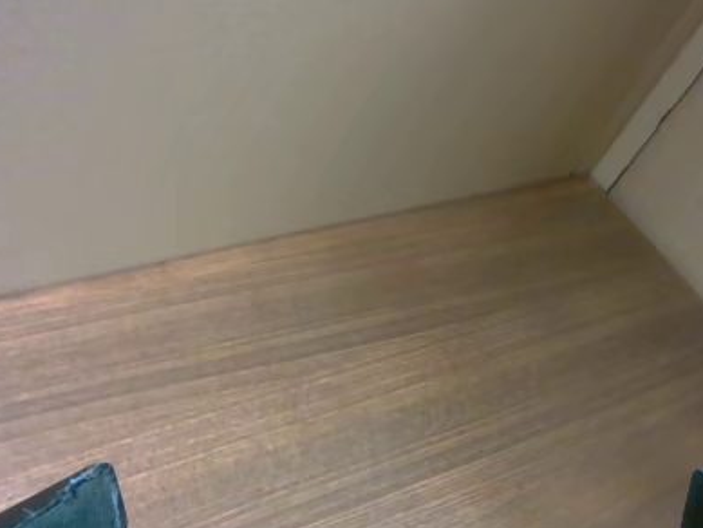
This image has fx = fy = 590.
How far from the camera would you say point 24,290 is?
459 mm
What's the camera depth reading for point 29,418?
407 mm
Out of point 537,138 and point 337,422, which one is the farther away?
point 537,138
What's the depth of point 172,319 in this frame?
473 mm
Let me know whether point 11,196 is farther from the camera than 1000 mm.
no
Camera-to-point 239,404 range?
436 mm
